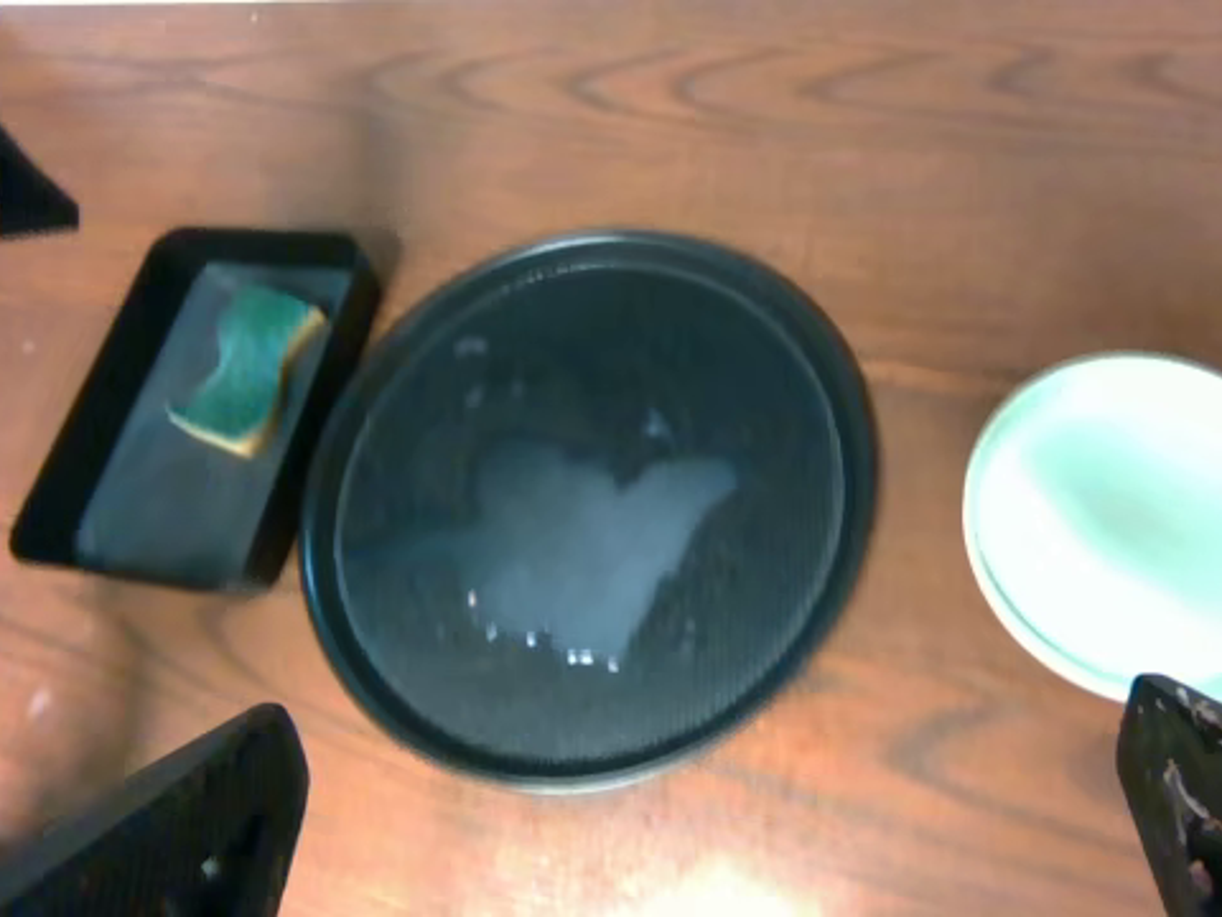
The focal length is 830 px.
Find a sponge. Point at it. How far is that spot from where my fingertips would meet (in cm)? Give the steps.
Where the fingertips would meet: pixel (685, 758), depth ≈ 9.5 cm
Sponge: pixel (273, 322), depth ≈ 59.4 cm
Ahead = object depth − fingertip depth = 59.4 − 9.5 = 49.9 cm
Right of the fingertips ≈ -29.9 cm
Down from the fingertips ≈ -13.1 cm
Total distance = √(ahead² + right² + down²) = √(49.9² + (-29.9)² + (-13.1)²) = 59.6 cm
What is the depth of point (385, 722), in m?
0.481
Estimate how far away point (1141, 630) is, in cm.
43.0
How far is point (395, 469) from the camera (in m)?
0.555
